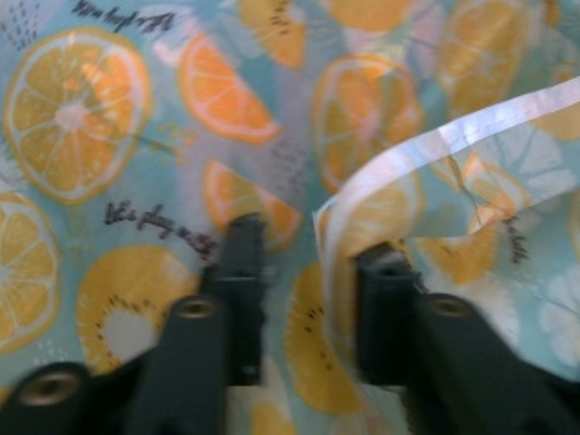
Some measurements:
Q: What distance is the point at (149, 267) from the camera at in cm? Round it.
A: approx. 12 cm
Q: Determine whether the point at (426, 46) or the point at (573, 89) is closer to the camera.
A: the point at (573, 89)
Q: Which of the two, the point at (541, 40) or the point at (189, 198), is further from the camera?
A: the point at (541, 40)
